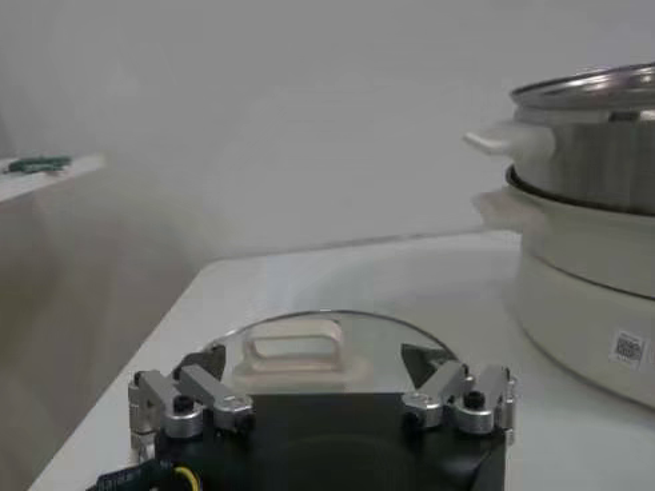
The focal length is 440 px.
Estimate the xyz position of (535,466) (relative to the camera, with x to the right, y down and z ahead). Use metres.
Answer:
(0.132, 0.141, 0.288)

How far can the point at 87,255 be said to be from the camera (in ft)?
2.466

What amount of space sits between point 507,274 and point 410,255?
14.0 cm

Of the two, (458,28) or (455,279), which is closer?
(455,279)

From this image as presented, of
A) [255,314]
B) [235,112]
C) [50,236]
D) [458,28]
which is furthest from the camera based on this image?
[50,236]

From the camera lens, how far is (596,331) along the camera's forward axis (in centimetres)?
32.4

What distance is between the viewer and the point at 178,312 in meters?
0.555

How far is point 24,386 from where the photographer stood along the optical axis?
858 mm

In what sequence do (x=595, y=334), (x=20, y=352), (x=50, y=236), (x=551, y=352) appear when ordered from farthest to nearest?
1. (x=20, y=352)
2. (x=50, y=236)
3. (x=551, y=352)
4. (x=595, y=334)

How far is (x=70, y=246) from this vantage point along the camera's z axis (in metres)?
0.747

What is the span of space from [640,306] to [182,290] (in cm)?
66.0

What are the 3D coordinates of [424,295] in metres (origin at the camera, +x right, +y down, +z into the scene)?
(0.113, 0.059, 0.524)

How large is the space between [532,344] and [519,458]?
0.136m

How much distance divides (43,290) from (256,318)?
523 millimetres

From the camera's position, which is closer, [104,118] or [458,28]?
[458,28]

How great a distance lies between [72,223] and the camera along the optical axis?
0.734m

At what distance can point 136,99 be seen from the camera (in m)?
0.660

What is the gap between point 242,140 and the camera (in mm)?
675

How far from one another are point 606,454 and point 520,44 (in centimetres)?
52.5

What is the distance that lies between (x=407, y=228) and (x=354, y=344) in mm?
315

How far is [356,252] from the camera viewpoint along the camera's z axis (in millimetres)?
680

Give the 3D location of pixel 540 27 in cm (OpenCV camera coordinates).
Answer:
(28.3, -29.0, 60.6)

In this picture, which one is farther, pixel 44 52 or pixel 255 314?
pixel 44 52
